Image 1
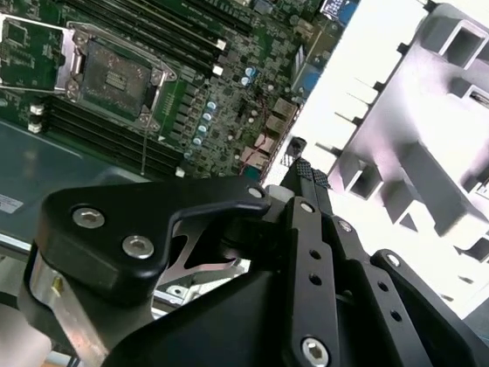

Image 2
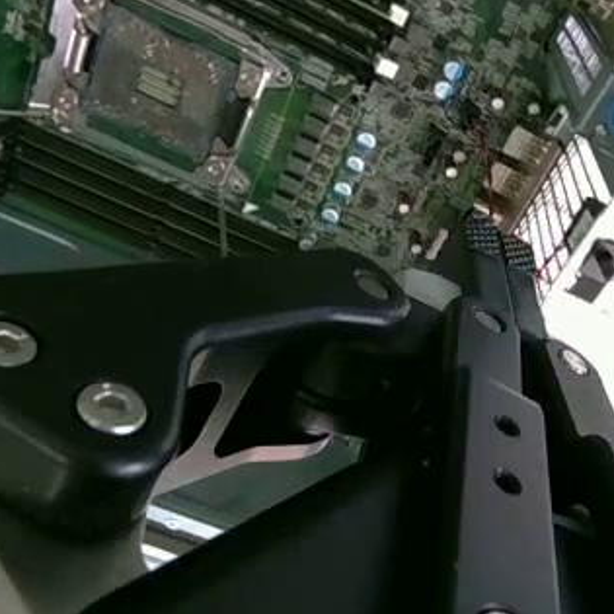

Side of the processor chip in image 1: left.
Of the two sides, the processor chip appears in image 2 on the left.
